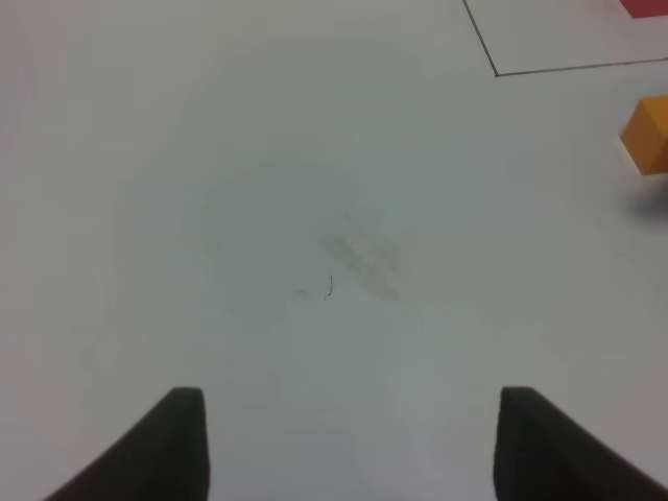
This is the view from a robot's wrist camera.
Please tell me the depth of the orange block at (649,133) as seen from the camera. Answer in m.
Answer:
0.412 meters
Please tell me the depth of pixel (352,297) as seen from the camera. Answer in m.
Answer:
0.378 meters
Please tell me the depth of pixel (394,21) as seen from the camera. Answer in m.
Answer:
0.527 meters
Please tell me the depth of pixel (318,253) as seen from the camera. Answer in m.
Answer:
0.397 meters
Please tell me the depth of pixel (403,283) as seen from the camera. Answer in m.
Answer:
0.384 meters
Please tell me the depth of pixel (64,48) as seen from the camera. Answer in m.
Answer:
0.515 meters
